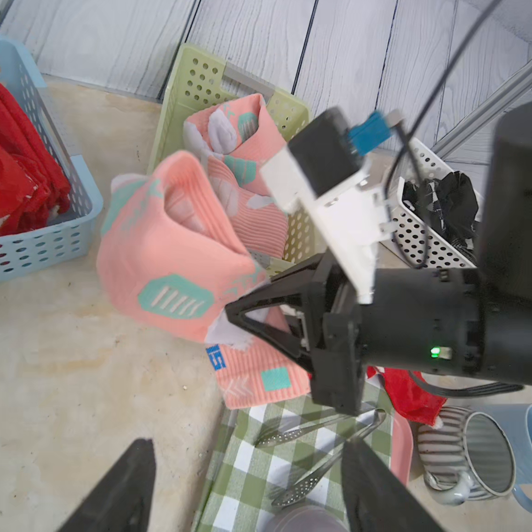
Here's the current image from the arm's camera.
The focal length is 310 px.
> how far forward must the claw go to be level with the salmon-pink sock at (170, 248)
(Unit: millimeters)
104
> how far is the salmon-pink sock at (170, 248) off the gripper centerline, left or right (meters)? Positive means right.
-0.040
